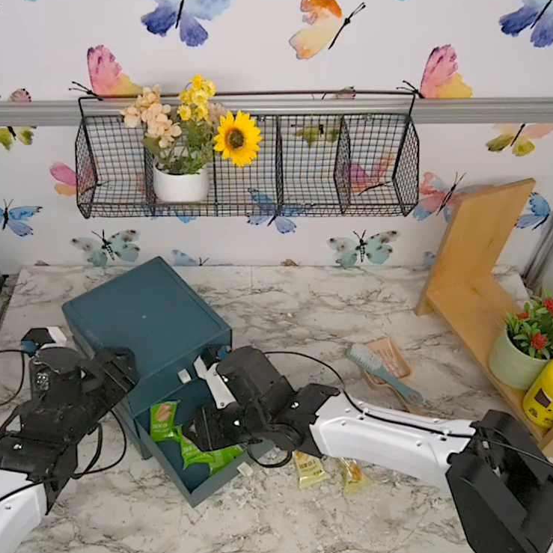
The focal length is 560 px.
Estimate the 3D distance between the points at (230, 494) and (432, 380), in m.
0.44
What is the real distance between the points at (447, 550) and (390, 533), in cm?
8.7
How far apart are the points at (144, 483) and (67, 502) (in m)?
0.12
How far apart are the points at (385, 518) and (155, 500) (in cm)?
37.1
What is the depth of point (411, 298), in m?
1.18
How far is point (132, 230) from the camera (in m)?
1.20
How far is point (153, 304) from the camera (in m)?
0.88
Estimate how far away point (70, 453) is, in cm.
61.3
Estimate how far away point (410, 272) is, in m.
1.23
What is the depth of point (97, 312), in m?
0.88
